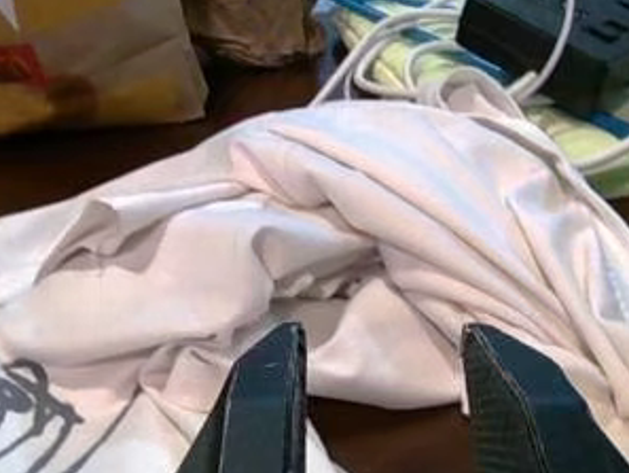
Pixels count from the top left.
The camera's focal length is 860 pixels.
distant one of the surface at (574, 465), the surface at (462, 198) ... The surface at (462, 198)
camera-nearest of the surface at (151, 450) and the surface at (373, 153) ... The surface at (151, 450)
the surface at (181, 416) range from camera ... 27.4 centimeters
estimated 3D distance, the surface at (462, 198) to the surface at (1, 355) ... 17.8 centimeters
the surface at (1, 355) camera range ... 30.7 centimeters
